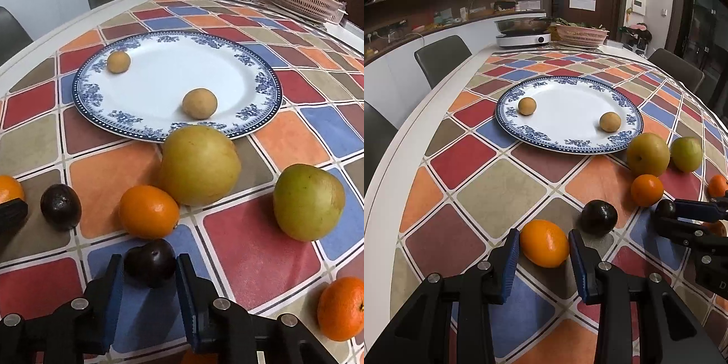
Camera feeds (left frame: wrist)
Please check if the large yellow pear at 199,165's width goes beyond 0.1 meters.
no
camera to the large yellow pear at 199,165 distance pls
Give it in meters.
0.118 meters
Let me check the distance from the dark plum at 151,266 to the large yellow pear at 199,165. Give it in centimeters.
5.8 centimeters
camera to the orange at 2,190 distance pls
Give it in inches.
5.4 inches
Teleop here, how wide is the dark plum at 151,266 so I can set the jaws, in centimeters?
2.8 centimeters
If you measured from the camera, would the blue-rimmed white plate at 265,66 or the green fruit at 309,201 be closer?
the green fruit
